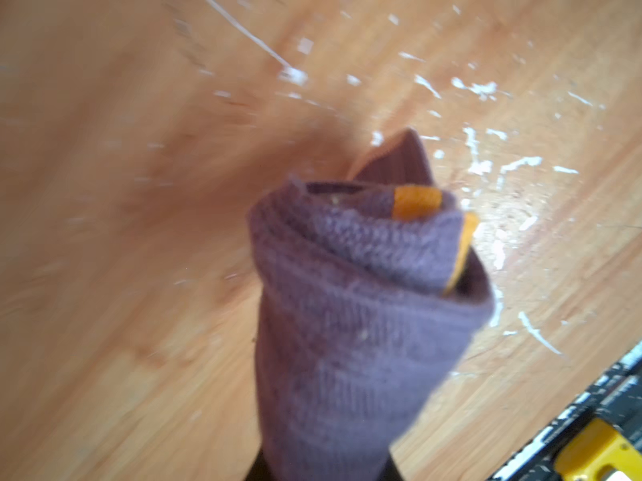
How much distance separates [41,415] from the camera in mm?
236

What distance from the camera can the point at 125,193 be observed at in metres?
0.21

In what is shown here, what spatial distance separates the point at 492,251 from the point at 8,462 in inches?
17.57

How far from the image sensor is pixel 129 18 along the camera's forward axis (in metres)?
0.20

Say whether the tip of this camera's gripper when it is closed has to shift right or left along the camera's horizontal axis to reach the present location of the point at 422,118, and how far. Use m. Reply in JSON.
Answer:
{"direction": "right", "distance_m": 0.079}

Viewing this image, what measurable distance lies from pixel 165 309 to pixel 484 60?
31.3 centimetres

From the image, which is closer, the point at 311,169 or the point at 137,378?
the point at 311,169

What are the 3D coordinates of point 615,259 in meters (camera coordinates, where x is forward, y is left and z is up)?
(0.221, -0.240, -0.014)

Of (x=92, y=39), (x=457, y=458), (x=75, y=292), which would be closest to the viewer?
(x=92, y=39)

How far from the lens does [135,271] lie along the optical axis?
0.723ft

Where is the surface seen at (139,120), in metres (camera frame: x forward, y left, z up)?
(0.205, 0.140, 0.087)

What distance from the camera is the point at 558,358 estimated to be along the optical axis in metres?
0.23

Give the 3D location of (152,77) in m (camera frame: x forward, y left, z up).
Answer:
(0.202, 0.129, 0.116)

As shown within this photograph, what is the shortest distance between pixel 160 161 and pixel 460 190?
9.35 inches

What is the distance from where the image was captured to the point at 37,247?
217 millimetres

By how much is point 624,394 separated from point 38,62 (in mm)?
542

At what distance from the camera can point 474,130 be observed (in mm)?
208

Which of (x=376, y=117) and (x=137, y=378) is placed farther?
(x=137, y=378)

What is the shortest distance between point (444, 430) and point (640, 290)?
0.20 m

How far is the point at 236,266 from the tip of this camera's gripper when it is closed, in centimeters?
14.5

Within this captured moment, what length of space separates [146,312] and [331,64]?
9.34 inches

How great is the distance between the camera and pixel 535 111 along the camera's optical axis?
206 millimetres

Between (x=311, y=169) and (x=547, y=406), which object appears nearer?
(x=311, y=169)

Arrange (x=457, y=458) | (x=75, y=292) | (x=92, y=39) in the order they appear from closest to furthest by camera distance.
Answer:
(x=92, y=39) < (x=75, y=292) < (x=457, y=458)

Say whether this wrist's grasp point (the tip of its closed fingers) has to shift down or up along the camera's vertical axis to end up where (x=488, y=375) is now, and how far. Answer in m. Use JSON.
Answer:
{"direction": "down", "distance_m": 0.059}

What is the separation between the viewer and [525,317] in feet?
0.74

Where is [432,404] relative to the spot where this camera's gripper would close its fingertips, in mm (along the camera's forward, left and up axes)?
(141, -97, -83)
